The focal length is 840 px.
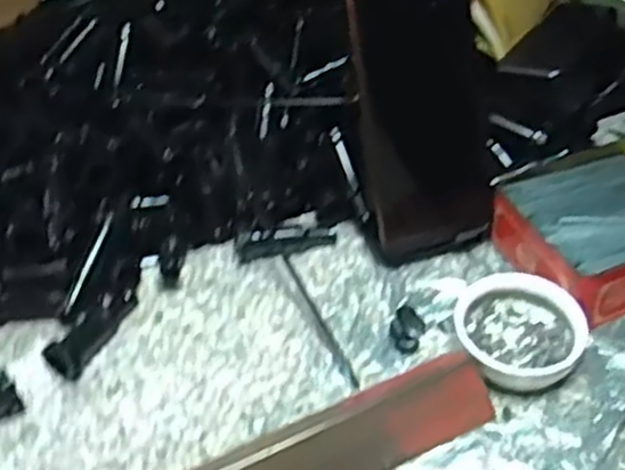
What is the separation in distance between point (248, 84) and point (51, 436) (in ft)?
0.887

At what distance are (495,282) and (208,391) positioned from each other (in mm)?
184

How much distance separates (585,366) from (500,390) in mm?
57

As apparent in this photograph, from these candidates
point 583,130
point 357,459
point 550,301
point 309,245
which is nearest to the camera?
point 357,459

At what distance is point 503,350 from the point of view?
49.0 cm

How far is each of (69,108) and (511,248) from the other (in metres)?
0.319

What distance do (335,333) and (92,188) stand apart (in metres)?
0.183

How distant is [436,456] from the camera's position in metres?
0.455

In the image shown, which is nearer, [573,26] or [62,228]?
[62,228]

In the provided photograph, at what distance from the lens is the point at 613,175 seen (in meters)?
0.573

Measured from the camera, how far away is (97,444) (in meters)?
0.464

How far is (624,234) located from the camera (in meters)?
0.524

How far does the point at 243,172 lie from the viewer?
1.861 feet

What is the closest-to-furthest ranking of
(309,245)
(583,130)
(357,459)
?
1. (357,459)
2. (309,245)
3. (583,130)

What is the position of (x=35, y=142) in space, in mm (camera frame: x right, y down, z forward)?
(-180, -61, 547)

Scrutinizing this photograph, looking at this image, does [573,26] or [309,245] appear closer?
[309,245]

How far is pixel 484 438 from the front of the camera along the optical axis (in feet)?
1.504

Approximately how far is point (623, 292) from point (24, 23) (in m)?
0.487

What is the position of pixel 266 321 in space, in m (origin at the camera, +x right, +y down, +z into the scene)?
(-0.028, 0.053, 0.526)

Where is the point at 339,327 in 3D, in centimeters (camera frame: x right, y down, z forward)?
(1.7, 5.6, 51.8)

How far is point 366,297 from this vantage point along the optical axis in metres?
0.538

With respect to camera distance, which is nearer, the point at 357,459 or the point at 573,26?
the point at 357,459

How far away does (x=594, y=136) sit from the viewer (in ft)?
2.114
